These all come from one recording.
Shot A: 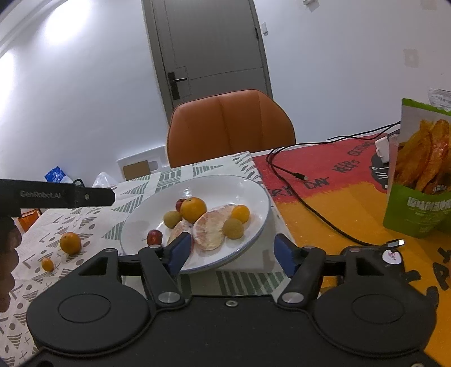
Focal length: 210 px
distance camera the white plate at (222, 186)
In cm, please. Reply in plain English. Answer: The white plate at (222, 186) lies at roughly 33.6 centimeters from the camera.
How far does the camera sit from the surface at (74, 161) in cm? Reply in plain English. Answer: In camera coordinates, the surface at (74, 161) has a depth of 155.1 centimeters.
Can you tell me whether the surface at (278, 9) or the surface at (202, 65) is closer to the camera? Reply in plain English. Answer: Comparing the surface at (278, 9) and the surface at (202, 65), the smaller distance from the camera belongs to the surface at (278, 9).
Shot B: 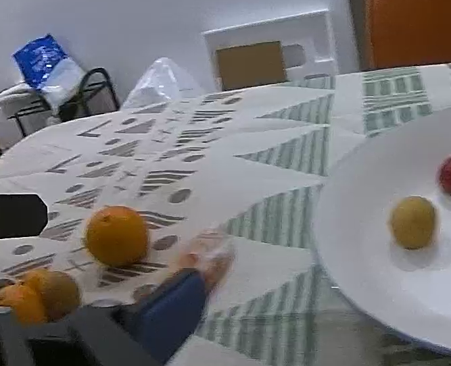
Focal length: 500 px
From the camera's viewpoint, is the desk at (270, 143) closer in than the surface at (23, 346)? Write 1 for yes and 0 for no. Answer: 0
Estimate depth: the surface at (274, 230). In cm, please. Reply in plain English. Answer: The surface at (274, 230) lies at roughly 30.4 centimeters from the camera.
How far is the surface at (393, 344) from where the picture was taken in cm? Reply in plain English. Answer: The surface at (393, 344) lies at roughly 20.8 centimeters from the camera.
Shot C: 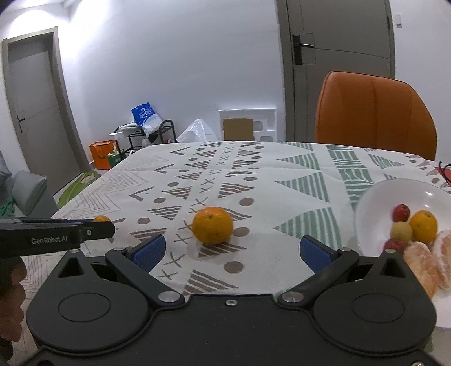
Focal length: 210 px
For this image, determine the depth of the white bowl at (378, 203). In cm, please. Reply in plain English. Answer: The camera's distance to the white bowl at (378, 203) comes out to 19.6 centimeters.
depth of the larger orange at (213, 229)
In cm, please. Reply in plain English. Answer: The larger orange at (213, 229) sits 20.4 centimeters from the camera.
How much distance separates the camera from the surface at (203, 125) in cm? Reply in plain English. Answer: Seen from the camera, the surface at (203, 125) lies at a depth of 158.0 centimeters.
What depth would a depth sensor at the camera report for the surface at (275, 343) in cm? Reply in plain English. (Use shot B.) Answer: The estimated depth of the surface at (275, 343) from the camera is 23.1 centimeters.
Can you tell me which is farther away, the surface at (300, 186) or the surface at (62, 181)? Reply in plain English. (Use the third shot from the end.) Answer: Comparing the surface at (300, 186) with the surface at (62, 181), the object at greater depth is the surface at (62, 181).
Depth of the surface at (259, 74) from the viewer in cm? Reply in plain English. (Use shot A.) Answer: The surface at (259, 74) lies at roughly 152.5 centimeters from the camera.
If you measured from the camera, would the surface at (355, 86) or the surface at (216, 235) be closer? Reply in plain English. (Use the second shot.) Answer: Depth-wise, of the surface at (355, 86) and the surface at (216, 235), the nearer is the surface at (216, 235).
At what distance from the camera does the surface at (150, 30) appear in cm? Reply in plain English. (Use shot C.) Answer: Relative to the camera, the surface at (150, 30) sits at a depth of 136.0 centimeters.
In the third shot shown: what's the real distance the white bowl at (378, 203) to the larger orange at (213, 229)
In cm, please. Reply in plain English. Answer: In the real scene, the white bowl at (378, 203) and the larger orange at (213, 229) are separated by 18.5 centimeters, point to point.
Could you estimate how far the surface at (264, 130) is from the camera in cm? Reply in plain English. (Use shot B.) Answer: The distance between the lens and the surface at (264, 130) is 43.3 centimeters.
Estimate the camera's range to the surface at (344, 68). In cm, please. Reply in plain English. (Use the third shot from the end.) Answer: The surface at (344, 68) sits 67.7 centimeters from the camera.
